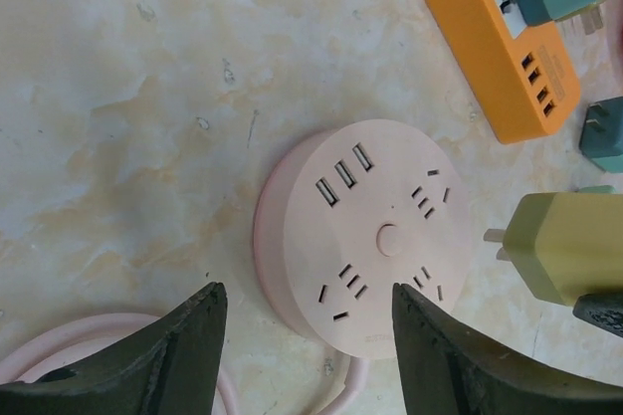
**Question:** If this image were mirrored left-to-right, would the orange power strip then be to the right or left of the teal plug at (616, 136)?
**Answer:** right

**Question:** From the camera's view, would pushing the teal plug at (616, 136) on its left side make it slide toward the orange power strip?
**Answer:** no

**Question:** Considering only the yellow plug at (590, 243) and the orange power strip, is the yellow plug at (590, 243) in the background or the foreground?
**Answer:** the foreground

